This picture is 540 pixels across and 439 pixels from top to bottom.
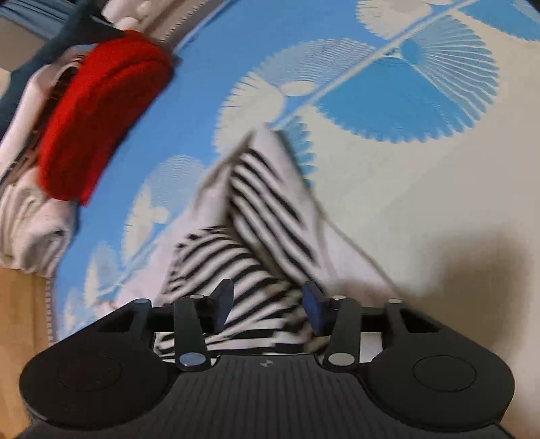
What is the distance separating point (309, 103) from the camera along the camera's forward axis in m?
0.278

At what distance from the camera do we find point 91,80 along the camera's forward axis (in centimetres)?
44.8

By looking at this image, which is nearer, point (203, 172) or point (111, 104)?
point (203, 172)

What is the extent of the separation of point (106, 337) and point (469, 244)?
23.0 centimetres

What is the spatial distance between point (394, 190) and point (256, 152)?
13.9cm

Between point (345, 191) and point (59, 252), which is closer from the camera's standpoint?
point (345, 191)

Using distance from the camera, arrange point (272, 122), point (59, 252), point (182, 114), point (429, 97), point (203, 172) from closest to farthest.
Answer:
point (429, 97)
point (272, 122)
point (203, 172)
point (182, 114)
point (59, 252)

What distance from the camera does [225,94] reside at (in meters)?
0.388

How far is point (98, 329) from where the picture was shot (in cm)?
6.3

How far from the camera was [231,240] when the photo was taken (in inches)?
9.79

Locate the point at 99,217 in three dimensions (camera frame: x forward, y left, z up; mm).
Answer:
(600, 482, 30)

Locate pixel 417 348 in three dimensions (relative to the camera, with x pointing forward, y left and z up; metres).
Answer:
(0.056, -0.041, -0.034)

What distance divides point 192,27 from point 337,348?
962mm

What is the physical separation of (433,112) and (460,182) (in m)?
0.079

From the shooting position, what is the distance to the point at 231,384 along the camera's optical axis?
49 mm

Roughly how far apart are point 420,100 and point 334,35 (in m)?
0.186

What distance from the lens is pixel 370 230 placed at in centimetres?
20.6

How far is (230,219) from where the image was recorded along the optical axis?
0.885 feet

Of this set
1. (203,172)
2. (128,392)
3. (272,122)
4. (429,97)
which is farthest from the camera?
(203,172)

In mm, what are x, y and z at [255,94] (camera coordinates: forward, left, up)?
(342, 21, 202)

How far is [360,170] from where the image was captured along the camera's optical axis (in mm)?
224

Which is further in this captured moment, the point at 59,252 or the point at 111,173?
the point at 59,252

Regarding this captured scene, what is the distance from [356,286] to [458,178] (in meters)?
0.131
